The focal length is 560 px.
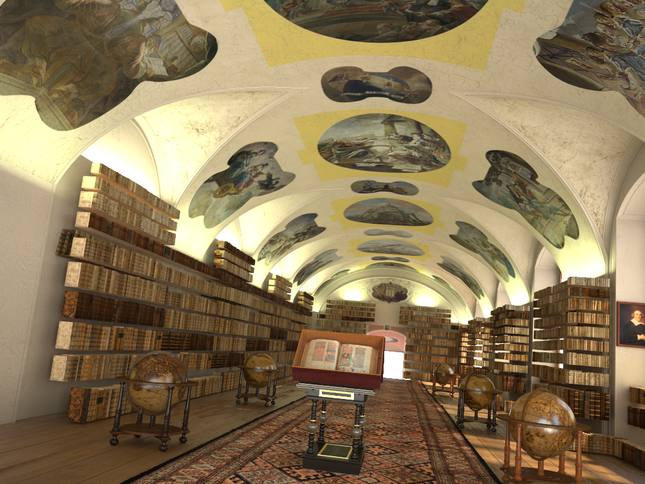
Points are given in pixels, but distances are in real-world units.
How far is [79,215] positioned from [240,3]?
4.85 metres

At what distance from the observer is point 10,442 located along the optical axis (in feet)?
26.0

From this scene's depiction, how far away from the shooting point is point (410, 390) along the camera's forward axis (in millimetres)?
26110

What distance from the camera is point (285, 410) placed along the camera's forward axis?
562 inches

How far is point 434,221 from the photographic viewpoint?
23.3 m

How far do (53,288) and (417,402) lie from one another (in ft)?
44.8

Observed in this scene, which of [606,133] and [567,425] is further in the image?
[606,133]

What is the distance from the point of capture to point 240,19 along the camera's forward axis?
379 inches

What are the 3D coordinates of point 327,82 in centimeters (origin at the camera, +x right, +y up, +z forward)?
(12, 374, 1222)

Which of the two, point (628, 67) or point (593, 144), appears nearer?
point (628, 67)

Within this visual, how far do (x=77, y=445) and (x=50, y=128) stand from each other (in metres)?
5.18

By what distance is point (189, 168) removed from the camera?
14.3 metres

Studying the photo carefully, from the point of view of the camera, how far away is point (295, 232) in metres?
24.0

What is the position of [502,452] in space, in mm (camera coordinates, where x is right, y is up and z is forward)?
(3565, -3929, 11033)

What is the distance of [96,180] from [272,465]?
625 cm

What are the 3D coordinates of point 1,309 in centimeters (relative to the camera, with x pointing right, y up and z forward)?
(-518, -90, 901)

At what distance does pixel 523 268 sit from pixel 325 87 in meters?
11.9

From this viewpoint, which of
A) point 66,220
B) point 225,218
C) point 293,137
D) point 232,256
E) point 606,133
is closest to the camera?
point 66,220

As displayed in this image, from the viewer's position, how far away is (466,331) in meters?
35.7

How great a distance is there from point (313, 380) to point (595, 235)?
8666mm

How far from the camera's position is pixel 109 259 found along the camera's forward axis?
36.6 ft

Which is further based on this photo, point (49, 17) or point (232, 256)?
point (232, 256)

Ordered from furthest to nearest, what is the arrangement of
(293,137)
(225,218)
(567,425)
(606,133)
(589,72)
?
(225,218) → (293,137) → (606,133) → (589,72) → (567,425)
